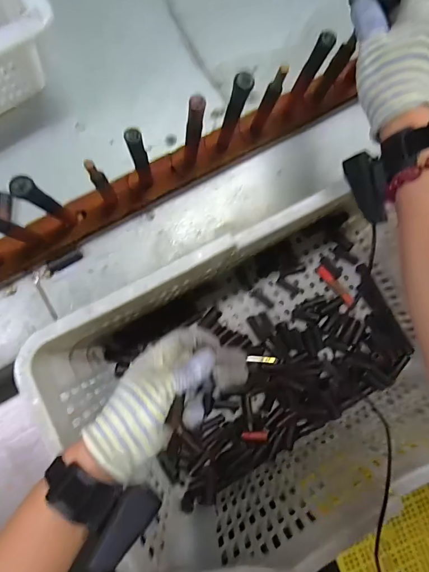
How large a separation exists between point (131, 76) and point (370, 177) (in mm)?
389

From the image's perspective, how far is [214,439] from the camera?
63.6 centimetres

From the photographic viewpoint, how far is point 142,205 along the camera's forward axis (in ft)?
1.613

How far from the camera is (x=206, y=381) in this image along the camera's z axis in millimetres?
387

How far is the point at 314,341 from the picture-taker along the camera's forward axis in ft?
2.183

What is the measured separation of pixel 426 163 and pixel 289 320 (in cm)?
41.0

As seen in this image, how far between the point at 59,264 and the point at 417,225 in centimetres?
40.8

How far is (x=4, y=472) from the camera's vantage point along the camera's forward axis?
24.91 inches

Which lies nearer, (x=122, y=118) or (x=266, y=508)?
(x=266, y=508)

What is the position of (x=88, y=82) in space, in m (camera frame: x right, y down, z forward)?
(-0.178, -0.287, 0.527)

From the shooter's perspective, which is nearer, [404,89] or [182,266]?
[404,89]

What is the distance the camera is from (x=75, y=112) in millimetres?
526

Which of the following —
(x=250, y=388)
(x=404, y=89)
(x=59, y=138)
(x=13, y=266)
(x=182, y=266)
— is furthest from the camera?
(x=250, y=388)

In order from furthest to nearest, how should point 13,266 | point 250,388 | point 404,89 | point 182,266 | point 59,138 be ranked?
point 250,388
point 59,138
point 13,266
point 182,266
point 404,89

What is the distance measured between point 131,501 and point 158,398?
0.083 meters

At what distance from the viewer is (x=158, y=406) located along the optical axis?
33.7 centimetres

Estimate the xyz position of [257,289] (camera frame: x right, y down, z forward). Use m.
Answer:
(0.078, 0.007, 0.683)

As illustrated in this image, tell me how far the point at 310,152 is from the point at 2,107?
1.368 feet

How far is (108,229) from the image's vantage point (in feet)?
1.602

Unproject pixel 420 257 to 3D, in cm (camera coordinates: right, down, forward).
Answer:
(16.3, -2.3, 29.6)

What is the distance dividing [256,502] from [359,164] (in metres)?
0.469

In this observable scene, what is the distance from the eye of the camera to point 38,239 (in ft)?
1.478

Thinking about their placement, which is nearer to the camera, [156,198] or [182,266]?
[182,266]
